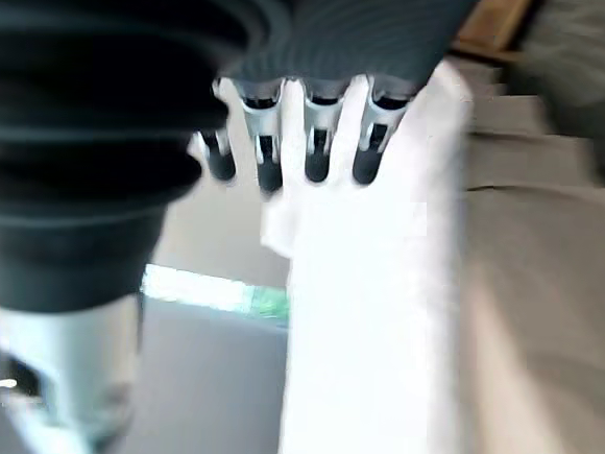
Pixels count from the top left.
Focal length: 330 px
> is pixel (x=255, y=38) further away than 4 centimeters from cam
Return a boolean.
true
> I'd like the distance from the camera to pixel (x=121, y=260). Answer in centimeters.
6.1 centimeters
> Along the viewing direction, how far away is pixel (x=333, y=103) (centimeters)?
14.3 centimeters
> If you measured straight from pixel (x=121, y=260) to pixel (x=15, y=18) with a ruler, what would you get (centimeters)?
4.0 centimeters
> How much farther than pixel (x=15, y=18) is pixel (x=105, y=399) from the camera (centimeters)?
3.8 centimeters
> So how far away from us is pixel (x=106, y=307) in this picture (centimeters)?
6.4 centimeters
> distance from camera to pixel (x=368, y=12) (centimeters)?
6.9 centimeters
